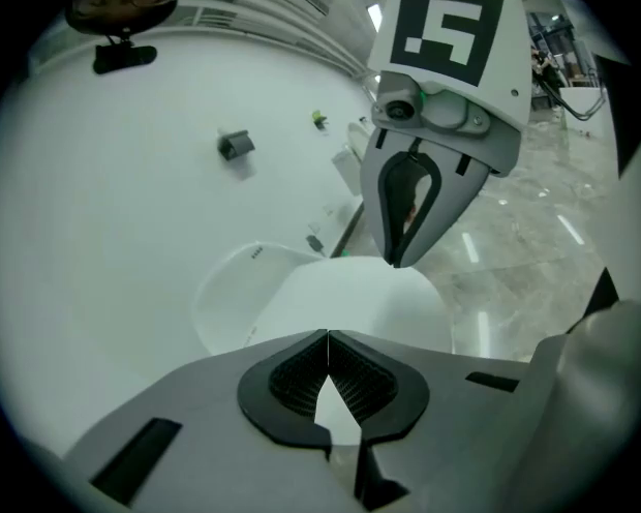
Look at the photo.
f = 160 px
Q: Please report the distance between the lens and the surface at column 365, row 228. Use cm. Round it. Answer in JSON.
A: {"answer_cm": 142}
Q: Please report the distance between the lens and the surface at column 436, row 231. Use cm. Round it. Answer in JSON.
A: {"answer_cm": 10}
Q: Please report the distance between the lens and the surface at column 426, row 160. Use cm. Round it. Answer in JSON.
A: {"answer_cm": 8}
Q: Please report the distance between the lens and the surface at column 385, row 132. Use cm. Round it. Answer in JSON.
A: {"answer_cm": 10}
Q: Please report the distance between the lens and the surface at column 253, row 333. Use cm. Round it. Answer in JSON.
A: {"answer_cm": 37}
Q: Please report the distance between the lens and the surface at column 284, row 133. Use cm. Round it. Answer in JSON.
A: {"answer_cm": 105}
